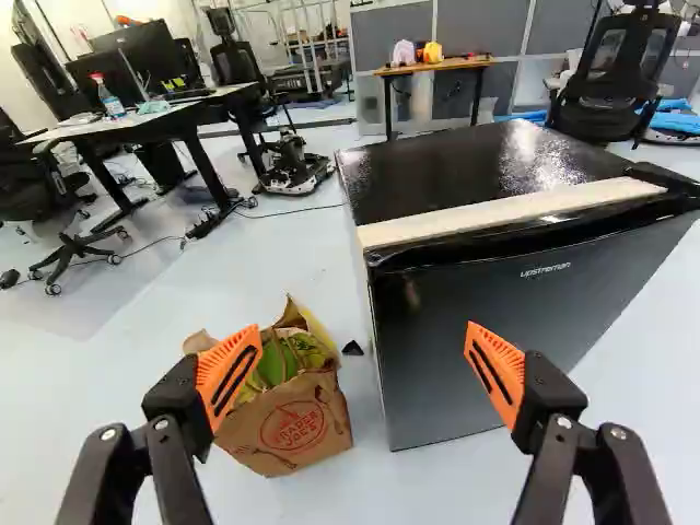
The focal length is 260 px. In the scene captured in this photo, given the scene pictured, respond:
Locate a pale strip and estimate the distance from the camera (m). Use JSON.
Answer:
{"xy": [503, 213], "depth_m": 0.316}

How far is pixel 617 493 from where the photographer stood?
8.3 centimetres

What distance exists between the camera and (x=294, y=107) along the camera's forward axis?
493.2cm

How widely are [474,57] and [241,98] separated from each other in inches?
81.63

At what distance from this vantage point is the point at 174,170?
8.756 ft

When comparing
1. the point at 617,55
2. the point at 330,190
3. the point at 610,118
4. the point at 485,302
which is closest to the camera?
the point at 485,302

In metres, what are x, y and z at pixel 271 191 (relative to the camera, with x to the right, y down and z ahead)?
(-0.755, -0.695, 2.192)

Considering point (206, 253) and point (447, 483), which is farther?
point (206, 253)

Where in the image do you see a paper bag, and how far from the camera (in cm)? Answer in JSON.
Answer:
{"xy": [287, 421], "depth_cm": 69.9}

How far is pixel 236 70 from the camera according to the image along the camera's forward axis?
6.797ft

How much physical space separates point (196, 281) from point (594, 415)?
6.145 ft

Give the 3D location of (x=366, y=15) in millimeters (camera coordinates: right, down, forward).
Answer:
(53, -2424, 2388)

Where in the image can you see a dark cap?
[669, 177]

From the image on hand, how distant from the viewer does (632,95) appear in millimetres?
1277

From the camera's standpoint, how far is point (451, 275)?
310mm

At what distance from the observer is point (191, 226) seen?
198.3cm

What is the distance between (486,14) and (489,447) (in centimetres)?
324.4

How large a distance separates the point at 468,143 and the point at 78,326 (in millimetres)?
1985

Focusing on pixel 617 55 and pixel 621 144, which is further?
pixel 621 144

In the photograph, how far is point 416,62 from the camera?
7.776 feet
